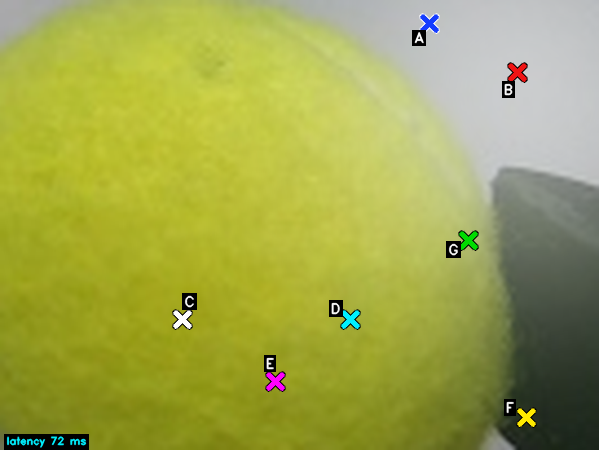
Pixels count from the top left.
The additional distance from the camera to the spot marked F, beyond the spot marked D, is 3.4 cm.
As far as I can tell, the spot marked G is 8.2 cm from the camera.
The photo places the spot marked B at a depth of 39.8 cm.
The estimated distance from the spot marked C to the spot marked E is 0.8 cm.
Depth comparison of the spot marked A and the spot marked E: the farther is the spot marked A.
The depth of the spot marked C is 6.5 cm.
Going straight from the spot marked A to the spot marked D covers 35.1 cm.
